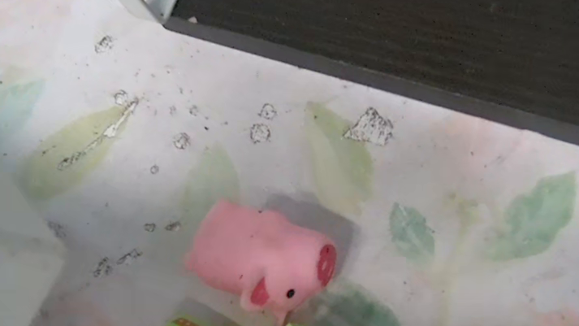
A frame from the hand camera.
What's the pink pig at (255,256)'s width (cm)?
3.0 cm
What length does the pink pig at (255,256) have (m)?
0.045 m
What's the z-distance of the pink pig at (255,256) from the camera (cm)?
17.7 cm
